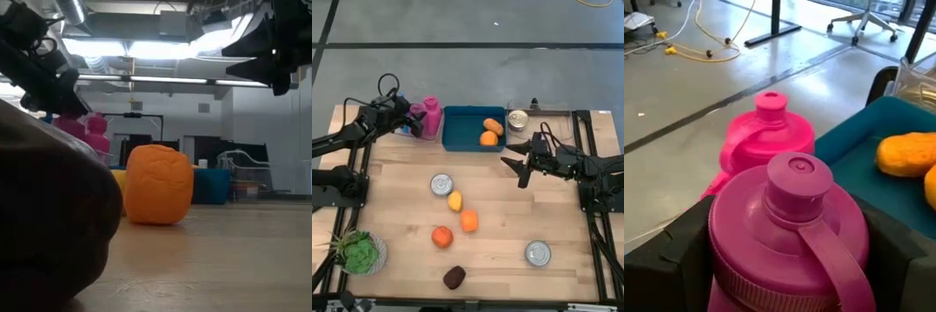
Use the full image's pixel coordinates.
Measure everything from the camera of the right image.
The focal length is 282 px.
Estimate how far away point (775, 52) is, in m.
2.71
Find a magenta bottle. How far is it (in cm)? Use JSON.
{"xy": [788, 243], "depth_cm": 7.5}
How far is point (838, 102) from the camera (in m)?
2.09
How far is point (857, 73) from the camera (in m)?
2.40
